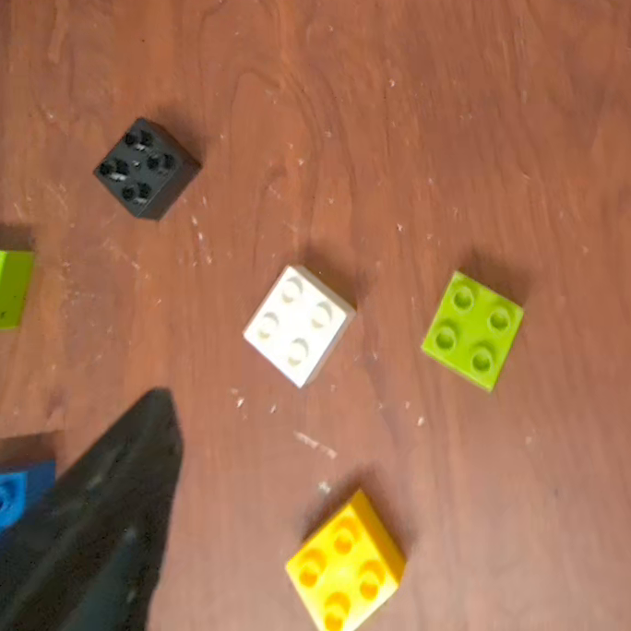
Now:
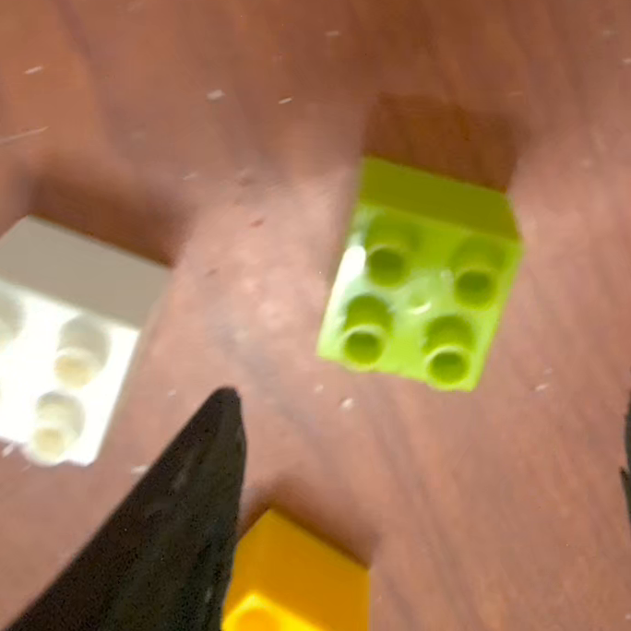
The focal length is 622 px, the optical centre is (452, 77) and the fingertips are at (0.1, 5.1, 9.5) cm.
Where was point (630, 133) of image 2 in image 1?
[584, 288]
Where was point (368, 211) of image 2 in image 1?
[456, 276]
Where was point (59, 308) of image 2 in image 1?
[319, 294]
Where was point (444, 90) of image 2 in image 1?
[499, 247]
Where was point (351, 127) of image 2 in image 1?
[454, 257]
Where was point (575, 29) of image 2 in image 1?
[561, 232]
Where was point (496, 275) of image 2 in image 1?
[510, 322]
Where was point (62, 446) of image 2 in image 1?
[294, 369]
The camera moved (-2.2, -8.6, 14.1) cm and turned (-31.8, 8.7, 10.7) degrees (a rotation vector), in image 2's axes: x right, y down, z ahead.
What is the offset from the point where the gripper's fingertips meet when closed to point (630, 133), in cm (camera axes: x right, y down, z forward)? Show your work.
Same point in image 1: (584, 288)
Lens distortion: small, but non-square pixels can throw off triangulation
Estimated depth ≈ 12.5 cm
Right of the camera = (x − centre x) × depth ÷ focal length = (630 − 452) × 12.5 ÷ 622 = 3.6 cm
Down from the camera = (y − centre y) × depth ÷ focal length = (133 − 77) × 12.5 ÷ 622 = 1.1 cm
Offset = (right, down, depth) − fingertips = (3.6, 1.1, 12.5) − (0.1, 5.1, 9.5) = (3.5, -4.0, 3.0) cm
If I closed now, would that point be between the fingertips? no
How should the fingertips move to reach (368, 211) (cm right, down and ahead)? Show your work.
Same point in image 1: (456, 276)
Lens distortion: small, but non-square pixels can throw off triangulation
Estimated depth ≈ 10.8 cm
Right of the camera = (x − centre x) × depth ÷ focal length = (368 − 452) × 10.8 ÷ 622 = -1.5 cm
Down from the camera = (y − centre y) × depth ÷ focal length = (211 − 77) × 10.8 ÷ 622 = 2.3 cm
Offset = (right, down, depth) − fingertips = (-1.5, 2.3, 10.8) − (0.1, 5.1, 9.5) = (-1.6, -2.8, 1.3) cm
If I closed now, would that point be between the fingertips? no
